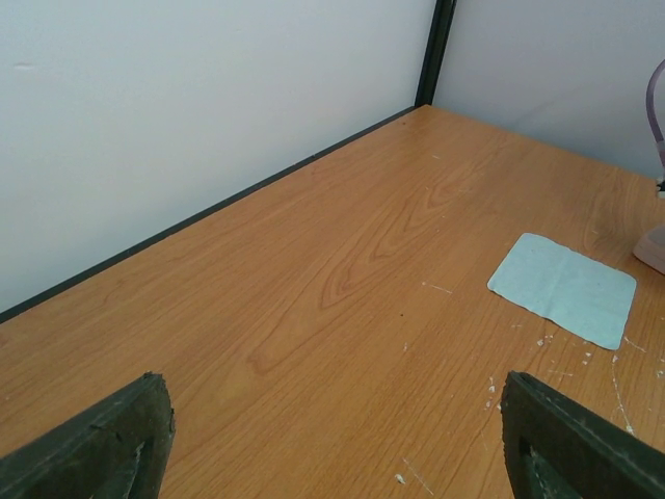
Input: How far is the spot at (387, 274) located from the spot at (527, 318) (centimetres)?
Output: 14.8 centimetres
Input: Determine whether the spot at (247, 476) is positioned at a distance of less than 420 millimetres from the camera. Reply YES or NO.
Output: YES
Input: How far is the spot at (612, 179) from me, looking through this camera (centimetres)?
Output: 66.0 centimetres
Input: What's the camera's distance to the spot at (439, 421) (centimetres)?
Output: 31.8 centimetres
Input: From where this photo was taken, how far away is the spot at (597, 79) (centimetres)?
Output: 69.3 centimetres
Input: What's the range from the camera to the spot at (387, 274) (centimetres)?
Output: 44.4 centimetres
